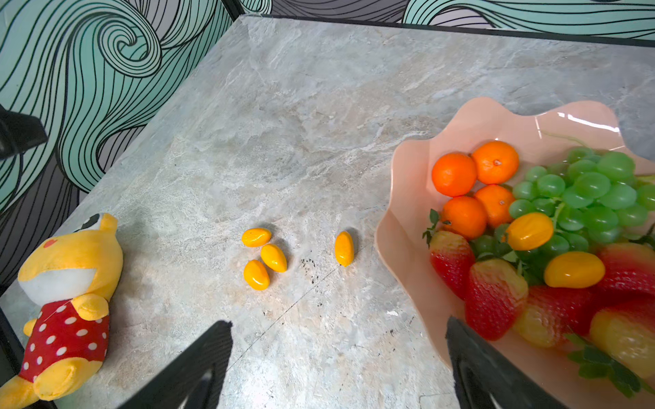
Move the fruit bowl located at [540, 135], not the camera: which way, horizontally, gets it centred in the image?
Left.
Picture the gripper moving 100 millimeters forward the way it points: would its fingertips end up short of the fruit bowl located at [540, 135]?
Yes.
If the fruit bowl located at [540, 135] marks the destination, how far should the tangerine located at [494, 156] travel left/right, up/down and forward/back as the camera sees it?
Right by 50 millimeters, then up by 22 millimeters, then forward by 5 millimeters.
